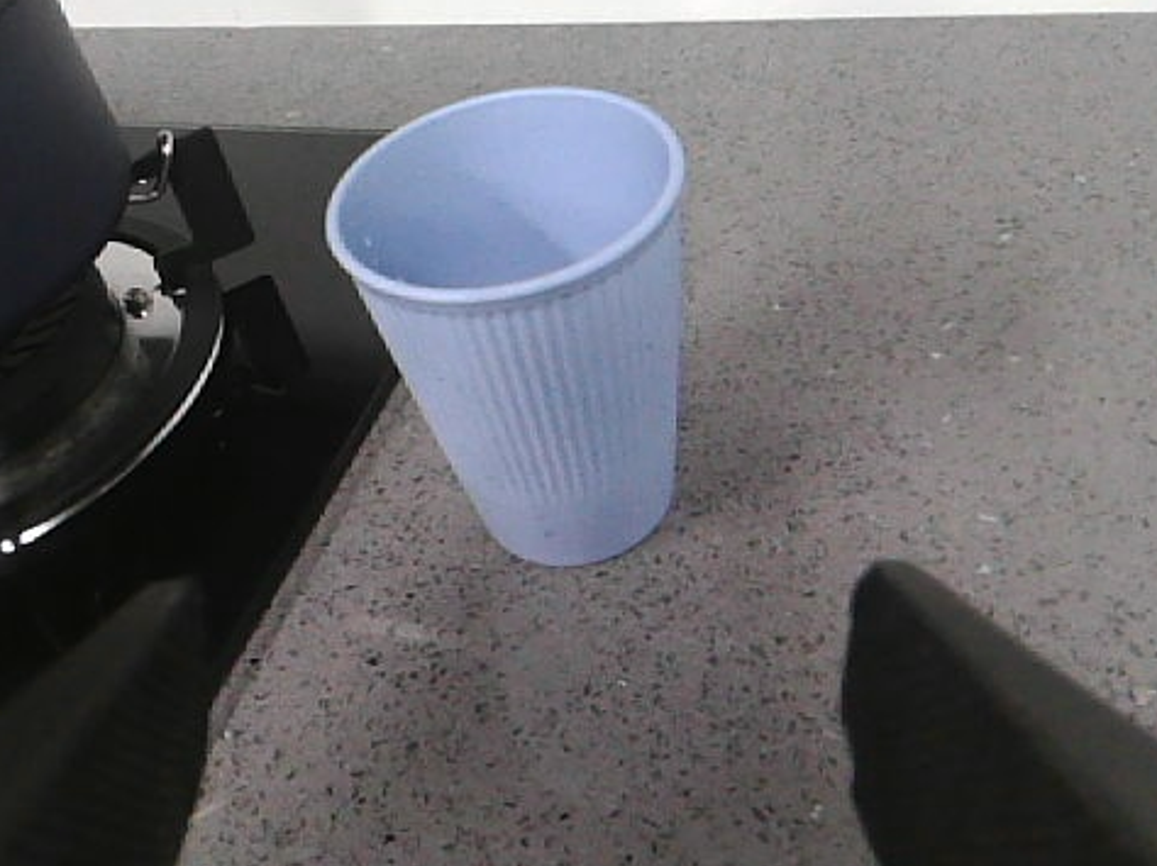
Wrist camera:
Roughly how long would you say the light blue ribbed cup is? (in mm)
approx. 118 mm

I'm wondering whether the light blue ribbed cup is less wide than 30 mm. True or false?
false

